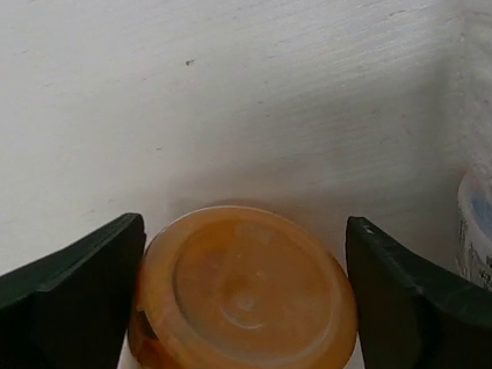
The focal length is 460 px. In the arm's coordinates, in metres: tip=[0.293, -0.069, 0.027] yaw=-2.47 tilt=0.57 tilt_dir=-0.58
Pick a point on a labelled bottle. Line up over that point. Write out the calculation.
Labelled bottle: at (243, 322)
Where the gripper would land: (242, 226)
Error right in the picture: about 0.009 m
Error up in the picture: about -0.007 m
Picture right, in the arm's axes = (cos(yaw), sin(yaw)) = (cos(-2.47), sin(-2.47)) = (-0.783, -0.622)
Picture up, in the arm's axes = (-sin(yaw), cos(yaw)) = (0.622, -0.783)
Move = error right * picture right + error up * picture up = 0.009 * (-0.783, -0.622) + (-0.007) * (0.622, -0.783) = (-0.011, 0.000) m
Goal = tip + move = (0.293, -0.069) + (-0.011, 0.000) = (0.282, -0.069) m
Length of the move = sqrt((-0.011)^2 + 0.000^2) = 0.011 m
Lined up before the move (within 0.02 m)? 0.011 < 0.02, so yes
